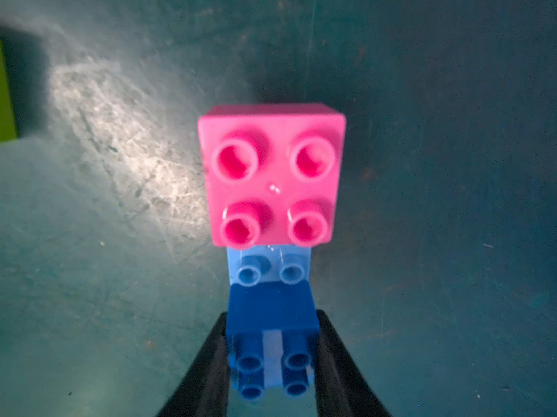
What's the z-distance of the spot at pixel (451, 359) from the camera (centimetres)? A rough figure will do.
It's 17 cm away.

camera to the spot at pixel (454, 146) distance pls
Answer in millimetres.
Around 101 mm.

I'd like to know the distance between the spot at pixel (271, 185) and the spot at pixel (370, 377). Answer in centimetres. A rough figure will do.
Looks like 17 cm.

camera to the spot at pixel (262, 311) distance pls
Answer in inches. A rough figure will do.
3 in or so.

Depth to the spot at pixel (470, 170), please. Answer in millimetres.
Roughly 107 mm.

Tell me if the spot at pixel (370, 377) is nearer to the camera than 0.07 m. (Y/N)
N

